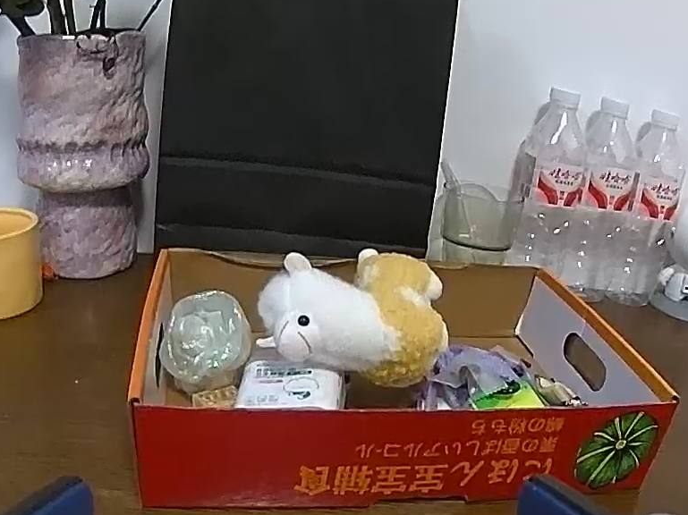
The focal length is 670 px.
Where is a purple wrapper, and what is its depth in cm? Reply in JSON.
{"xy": [458, 366], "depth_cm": 44.7}
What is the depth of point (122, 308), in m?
0.588
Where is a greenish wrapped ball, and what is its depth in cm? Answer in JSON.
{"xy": [207, 336], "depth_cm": 43.5}
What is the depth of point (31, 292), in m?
0.563
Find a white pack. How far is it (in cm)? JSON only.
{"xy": [293, 384], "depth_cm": 40.1}
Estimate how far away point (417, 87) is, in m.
0.552
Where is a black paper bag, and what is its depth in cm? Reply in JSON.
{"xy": [307, 102], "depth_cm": 56.7}
